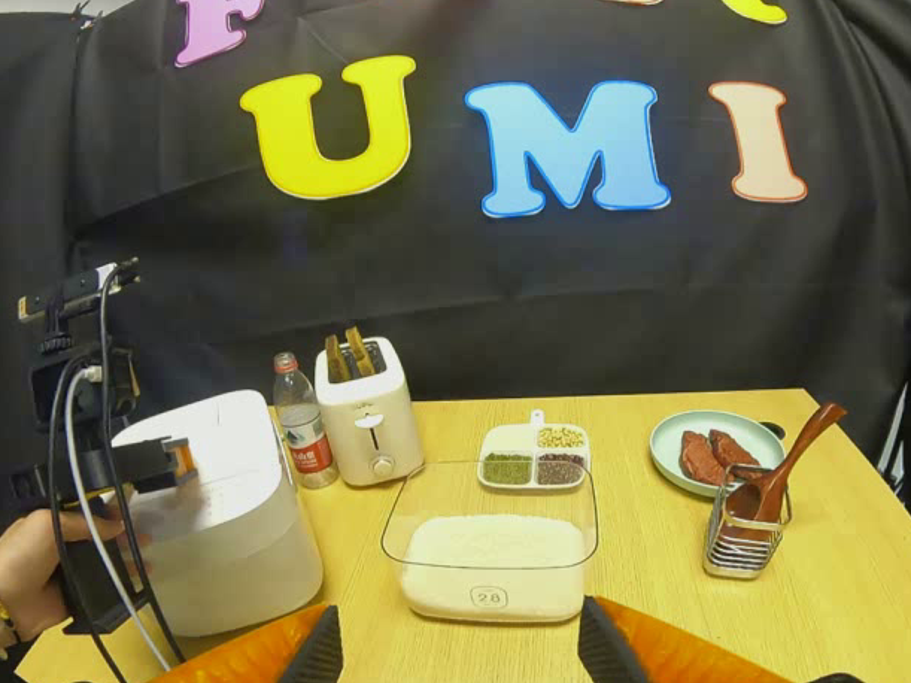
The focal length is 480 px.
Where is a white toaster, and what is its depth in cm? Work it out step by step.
Location: (367, 415)
Endpoints: (323, 421), (410, 402)
Apparent size = √((410 - 323)² + (421 - 402)²) = 89 px
Actual size ≈ 11.9 cm
Distance = focal length × actual size / apparent size = 480 × 11.9 / 89 = 64.2 cm
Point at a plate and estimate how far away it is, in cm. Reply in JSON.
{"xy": [698, 419], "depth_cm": 67.5}
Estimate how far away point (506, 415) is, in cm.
81.1
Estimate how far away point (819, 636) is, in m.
0.319
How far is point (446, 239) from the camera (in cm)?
80.0
